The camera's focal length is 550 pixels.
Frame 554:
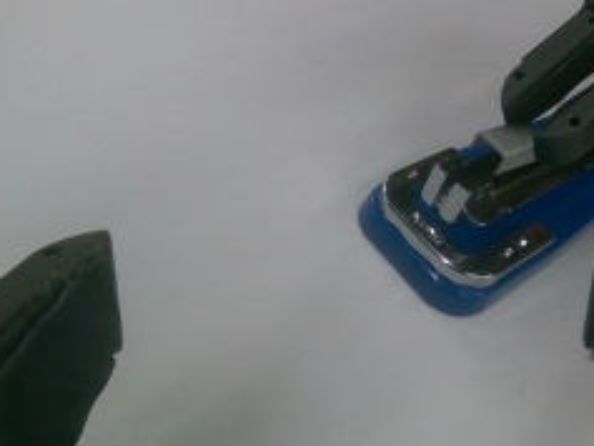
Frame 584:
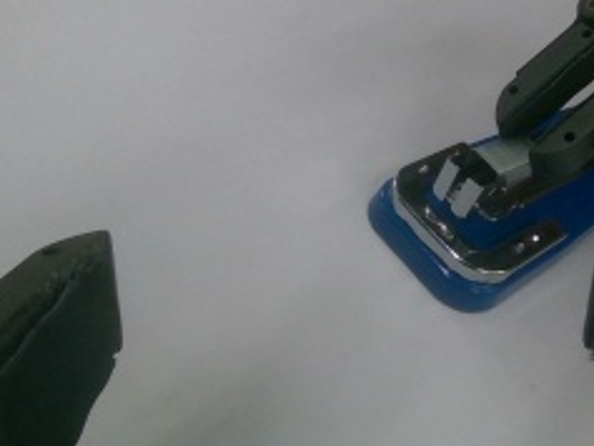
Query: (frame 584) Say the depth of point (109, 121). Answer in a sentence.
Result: The z-distance from the camera to point (109, 121) is 21.6 centimeters.
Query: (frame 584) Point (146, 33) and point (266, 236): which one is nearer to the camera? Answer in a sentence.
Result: Between point (266, 236) and point (146, 33), the nearer to the camera turns out to be point (266, 236).
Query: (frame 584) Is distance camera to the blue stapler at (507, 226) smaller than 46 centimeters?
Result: yes
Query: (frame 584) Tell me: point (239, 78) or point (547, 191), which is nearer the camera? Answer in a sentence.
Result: Between point (239, 78) and point (547, 191), the one more in the foreground is point (547, 191).
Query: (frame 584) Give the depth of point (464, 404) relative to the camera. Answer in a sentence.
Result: The camera is separated from point (464, 404) by 16.2 centimeters.
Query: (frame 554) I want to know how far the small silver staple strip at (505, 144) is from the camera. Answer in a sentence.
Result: The small silver staple strip at (505, 144) sits 17.4 centimeters from the camera.
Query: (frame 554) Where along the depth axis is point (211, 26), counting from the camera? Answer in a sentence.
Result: The distance from the camera to point (211, 26) is 27.6 centimeters.
